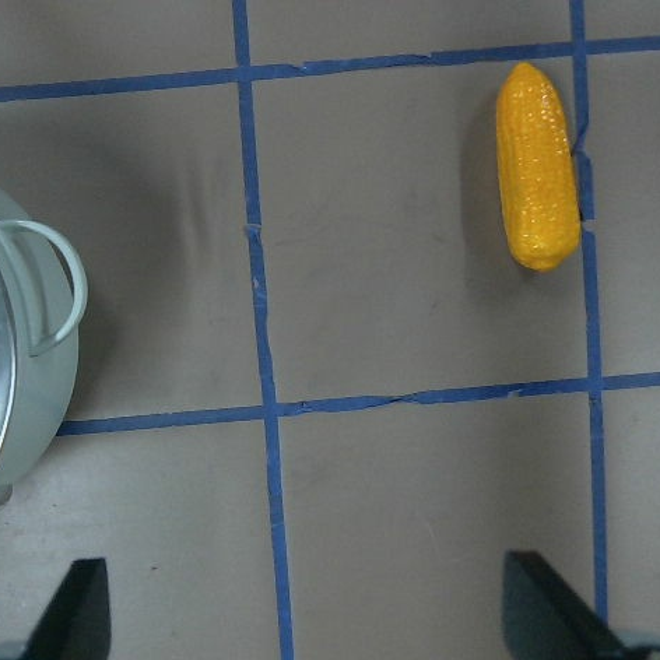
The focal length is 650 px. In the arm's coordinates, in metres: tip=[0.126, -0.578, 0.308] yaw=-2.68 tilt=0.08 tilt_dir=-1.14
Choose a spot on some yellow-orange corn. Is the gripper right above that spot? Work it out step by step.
Yellow-orange corn: at (537, 188)
Where the gripper would land: (271, 410)
Gap right in the image ≈ 0.177 m
Gap up in the image ≈ 0.149 m
Image right, in the arm's axes = (cos(yaw), sin(yaw)) = (cos(-2.68), sin(-2.68)) = (-0.895, -0.445)
Image up, in the arm's axes = (-sin(yaw), cos(yaw)) = (0.445, -0.895)
Move = gap right × image right + gap up × image up = 0.177 × (-0.895, -0.445) + 0.149 × (0.445, -0.895) = (-0.092, -0.212) m
Goal = tip + move = (0.126, -0.578) + (-0.092, -0.212) = (0.034, -0.790) m
Distance to move = √((-0.092)² + (-0.212)²) = 0.231 m
Lined up (within 0.02 m)? 0.231 ≥ 0.02, so no
